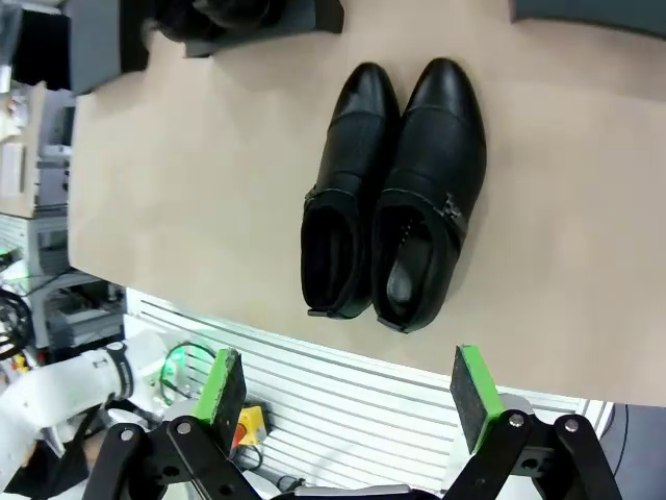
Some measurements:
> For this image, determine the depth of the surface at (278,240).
47.9 cm
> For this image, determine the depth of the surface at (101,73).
54.3 cm
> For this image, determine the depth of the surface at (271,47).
45.6 cm
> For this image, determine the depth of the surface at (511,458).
7.8 cm
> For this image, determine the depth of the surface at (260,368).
69.5 cm
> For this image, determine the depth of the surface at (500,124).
34.4 cm
